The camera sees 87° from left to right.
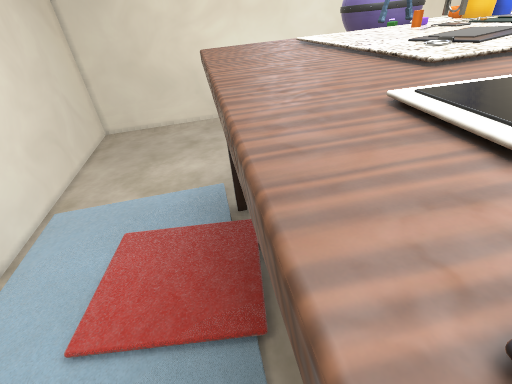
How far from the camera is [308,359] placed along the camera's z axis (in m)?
0.094

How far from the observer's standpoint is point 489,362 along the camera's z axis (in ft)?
0.256

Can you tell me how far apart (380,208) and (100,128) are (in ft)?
9.352

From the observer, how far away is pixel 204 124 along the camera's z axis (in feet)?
8.472

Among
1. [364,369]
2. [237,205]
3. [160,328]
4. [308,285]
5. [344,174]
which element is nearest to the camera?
[364,369]

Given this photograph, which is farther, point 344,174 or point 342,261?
point 344,174

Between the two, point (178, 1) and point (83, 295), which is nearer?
point (83, 295)

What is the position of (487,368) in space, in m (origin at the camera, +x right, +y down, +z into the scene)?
(0.066, 0.051, 0.077)

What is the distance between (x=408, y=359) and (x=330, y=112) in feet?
0.780

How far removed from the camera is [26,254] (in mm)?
1227

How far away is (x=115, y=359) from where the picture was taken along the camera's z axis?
800mm

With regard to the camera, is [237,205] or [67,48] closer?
[237,205]

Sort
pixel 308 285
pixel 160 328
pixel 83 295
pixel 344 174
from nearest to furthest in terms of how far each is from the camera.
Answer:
1. pixel 308 285
2. pixel 344 174
3. pixel 160 328
4. pixel 83 295

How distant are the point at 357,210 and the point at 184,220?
4.152 ft

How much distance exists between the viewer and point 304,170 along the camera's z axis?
181 millimetres

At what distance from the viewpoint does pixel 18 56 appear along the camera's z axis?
5.018 feet

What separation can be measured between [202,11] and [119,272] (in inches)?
85.39

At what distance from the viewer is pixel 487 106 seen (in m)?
0.209

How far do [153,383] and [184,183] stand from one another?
1.108m

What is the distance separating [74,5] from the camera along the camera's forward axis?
205.1 centimetres

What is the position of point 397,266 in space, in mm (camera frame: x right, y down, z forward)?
(57, 30, 109)

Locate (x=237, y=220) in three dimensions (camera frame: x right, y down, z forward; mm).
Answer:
(-86, 133, 1257)

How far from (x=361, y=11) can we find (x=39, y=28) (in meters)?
2.034
